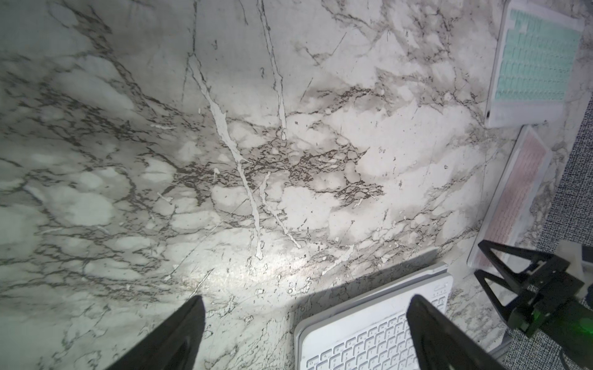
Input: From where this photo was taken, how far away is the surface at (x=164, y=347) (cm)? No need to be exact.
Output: ~7cm
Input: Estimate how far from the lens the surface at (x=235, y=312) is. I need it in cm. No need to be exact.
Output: ~19cm
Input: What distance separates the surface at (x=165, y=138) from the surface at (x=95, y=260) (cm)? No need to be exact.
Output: ~9cm
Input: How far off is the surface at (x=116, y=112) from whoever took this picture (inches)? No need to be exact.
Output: ~5in
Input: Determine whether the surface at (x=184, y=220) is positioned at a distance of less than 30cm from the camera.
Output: yes
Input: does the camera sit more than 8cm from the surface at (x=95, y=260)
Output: yes
